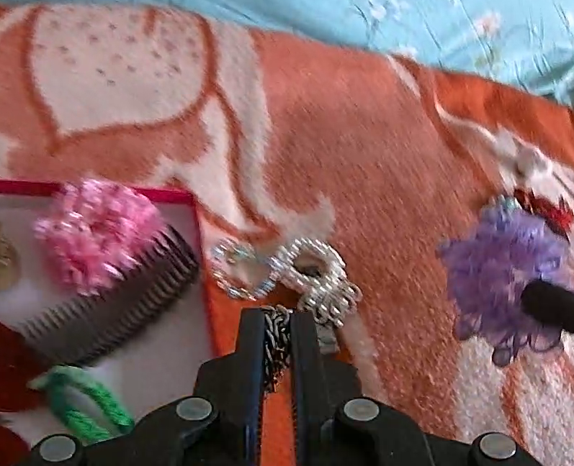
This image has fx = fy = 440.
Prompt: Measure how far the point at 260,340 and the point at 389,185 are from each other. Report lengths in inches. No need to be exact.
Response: ~15 inches.

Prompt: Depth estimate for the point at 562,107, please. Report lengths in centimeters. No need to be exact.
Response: ~71 centimeters.

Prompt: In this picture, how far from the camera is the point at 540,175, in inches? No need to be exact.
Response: ~21 inches.

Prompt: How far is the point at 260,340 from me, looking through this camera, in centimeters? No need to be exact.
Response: ~11 centimeters.

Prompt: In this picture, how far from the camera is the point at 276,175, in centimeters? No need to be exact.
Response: ~44 centimeters.

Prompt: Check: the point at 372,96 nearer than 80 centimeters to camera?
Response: Yes.

